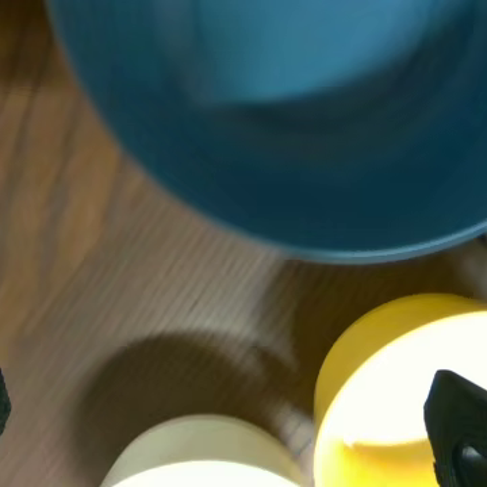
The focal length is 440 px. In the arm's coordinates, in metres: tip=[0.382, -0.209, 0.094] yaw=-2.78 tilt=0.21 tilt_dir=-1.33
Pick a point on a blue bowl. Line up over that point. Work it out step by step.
Blue bowl: at (363, 126)
Going straight down, the gripper lands at: (204, 268)
Offset right in the image ≈ 0.066 m
Offset up in the image ≈ 0.063 m
Image right, in the arm's axes = (cos(yaw), sin(yaw)) = (cos(-2.78), sin(-2.78)) = (-0.935, -0.354)
Image up, in the arm's axes = (-sin(yaw), cos(yaw)) = (0.354, -0.935)
Move = offset right * image right + offset up * image up = 0.066 * (-0.935, -0.354) + 0.063 * (0.354, -0.935) = (-0.039, -0.082) m
Goal = tip + move = (0.382, -0.209) + (-0.039, -0.082) = (0.343, -0.291) m
Distance to move = sqrt((-0.039)^2 + (-0.082)^2) = 0.091 m
Lined up to begin with (within 0.02 m)? 0.091 >= 0.02, so no
